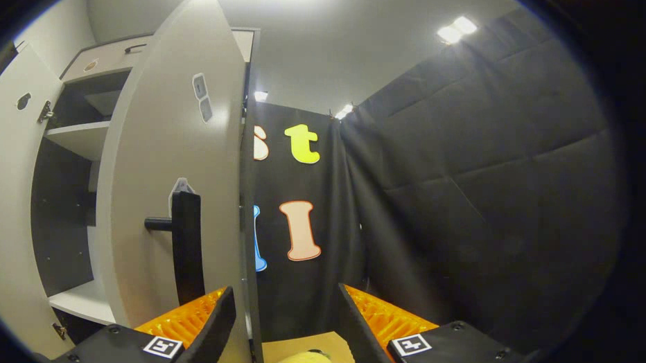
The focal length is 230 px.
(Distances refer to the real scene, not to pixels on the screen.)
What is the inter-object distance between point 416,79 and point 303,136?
0.69 metres

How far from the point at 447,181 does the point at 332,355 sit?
33.85 inches

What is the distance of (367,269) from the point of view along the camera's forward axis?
1032 millimetres

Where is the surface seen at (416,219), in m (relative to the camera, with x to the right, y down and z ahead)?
(0.385, 0.168, 0.831)

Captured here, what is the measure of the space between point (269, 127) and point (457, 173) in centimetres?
89.8

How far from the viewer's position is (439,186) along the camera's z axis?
75.1 cm

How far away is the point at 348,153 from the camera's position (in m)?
1.25

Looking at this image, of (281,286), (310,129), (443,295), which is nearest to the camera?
(443,295)

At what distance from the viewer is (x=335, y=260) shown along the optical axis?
1.00 metres

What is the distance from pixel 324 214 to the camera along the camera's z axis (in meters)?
1.07

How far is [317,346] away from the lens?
689mm

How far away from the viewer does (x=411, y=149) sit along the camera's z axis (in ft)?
2.87

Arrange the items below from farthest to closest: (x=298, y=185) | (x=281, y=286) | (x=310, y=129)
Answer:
(x=310, y=129) > (x=298, y=185) > (x=281, y=286)

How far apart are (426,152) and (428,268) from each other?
50.8cm

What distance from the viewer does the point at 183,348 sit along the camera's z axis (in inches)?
2.04

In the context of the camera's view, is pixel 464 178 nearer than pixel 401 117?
Yes

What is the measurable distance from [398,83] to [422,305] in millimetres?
1106

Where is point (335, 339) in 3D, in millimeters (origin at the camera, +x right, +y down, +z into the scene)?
(101, 791, 754)

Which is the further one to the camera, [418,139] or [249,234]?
[418,139]

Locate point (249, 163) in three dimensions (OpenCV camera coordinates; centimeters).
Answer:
(-11.1, -3.2, 32.4)

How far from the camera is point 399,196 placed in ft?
3.02

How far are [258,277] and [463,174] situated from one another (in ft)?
2.94

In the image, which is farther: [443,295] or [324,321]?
[324,321]
